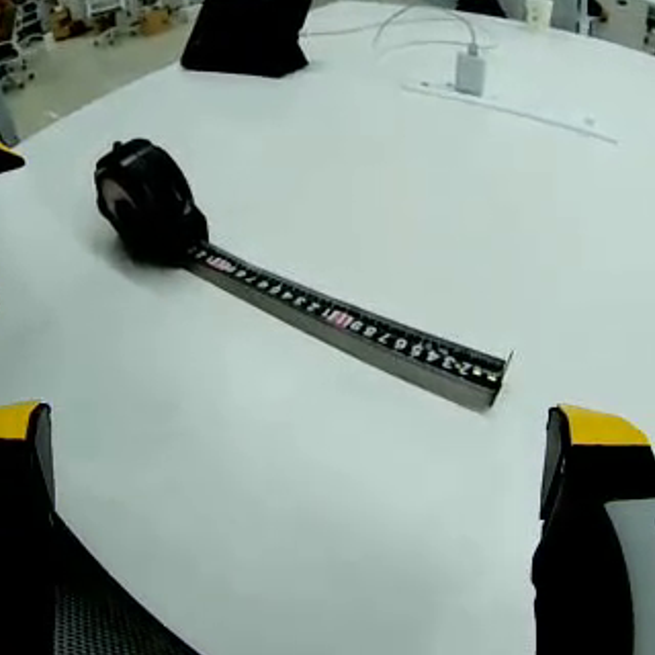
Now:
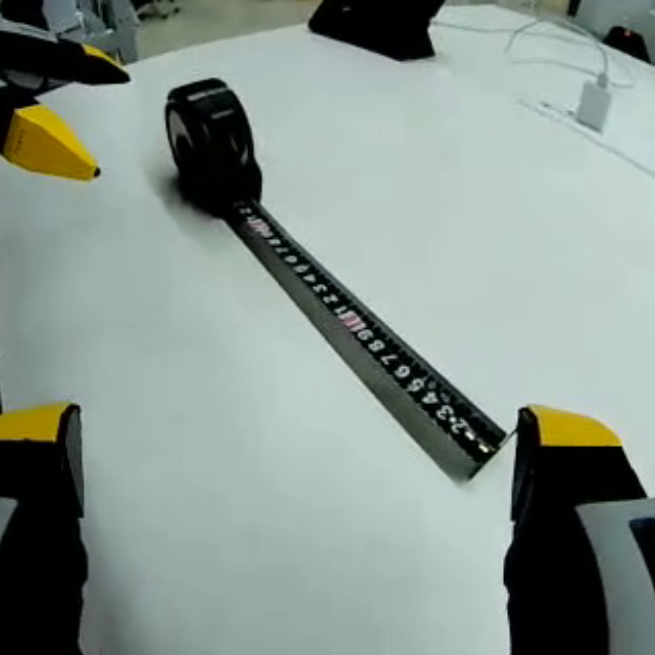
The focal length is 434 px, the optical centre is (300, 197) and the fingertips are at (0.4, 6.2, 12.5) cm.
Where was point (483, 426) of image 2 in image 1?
[485, 361]
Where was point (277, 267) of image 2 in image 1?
[251, 295]
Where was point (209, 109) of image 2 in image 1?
[145, 169]
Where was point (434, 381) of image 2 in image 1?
[430, 342]
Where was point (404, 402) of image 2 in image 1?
[412, 366]
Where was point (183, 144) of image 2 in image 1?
[124, 208]
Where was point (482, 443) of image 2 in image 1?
[489, 374]
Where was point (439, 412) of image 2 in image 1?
[444, 364]
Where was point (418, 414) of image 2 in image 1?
[425, 371]
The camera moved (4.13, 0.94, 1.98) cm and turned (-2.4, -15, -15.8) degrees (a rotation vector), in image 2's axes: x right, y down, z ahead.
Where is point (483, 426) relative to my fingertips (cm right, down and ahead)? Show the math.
Match in image 1: (485, 361)
Lens distortion: too large to triangulate
Depth by eye ≈ 16.3 cm
Right of the camera ≈ 8.2 cm
Down from the camera ≈ 10.3 cm
From the fingertips = (right, down, depth) − fingertips = (8.2, 10.3, 16.3) − (0.4, 6.2, 12.5) = (7.8, 4.1, 3.8) cm
If I closed now, would that point be between the fingertips? no
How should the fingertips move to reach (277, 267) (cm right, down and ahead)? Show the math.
Match in image 1: (251, 295)
Lens distortion: small
Without the rotation = (251, 295) rotated by (2.4, 15, 15.8) degrees = (342, 275)
Shift in x = 342 − 277 = 65 px
Pixels from centre = 342 − 300 = 42 px
Depth = (focal length × move right − pixels from centre × move ahead) / shift = (434 × 4.13 − 42 × 1.98) / 65 = (1792.42 − 83.16) / 65 = 1709.26 / 65 = 26.3 cm
Right of the camera = (x − centre x) × depth / focal length = (277 − 300) × 26.3 / 434 = -1.4 cm
Down from the camera = (y − centre y) × depth / focal length = (267 − 197) × 26.3 / 434 = 4.2 cm
From the fingertips = (right, down, depth) − fingertips = (-1.4, 4.2, 26.3) − (0.4, 6.2, 12.5) = (-1.8, -2.0, 13.8) cm
If I closed now, would that point be between the fingertips? no
